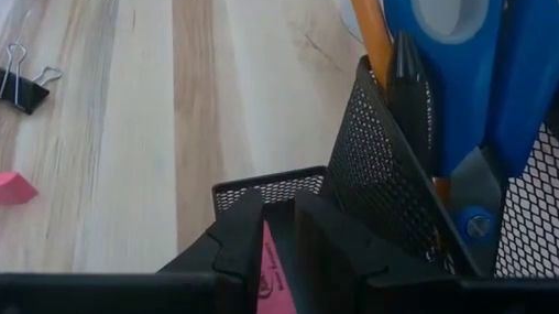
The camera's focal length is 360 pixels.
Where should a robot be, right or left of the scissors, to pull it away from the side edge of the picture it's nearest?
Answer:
Left.
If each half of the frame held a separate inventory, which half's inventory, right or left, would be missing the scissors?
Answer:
Left.
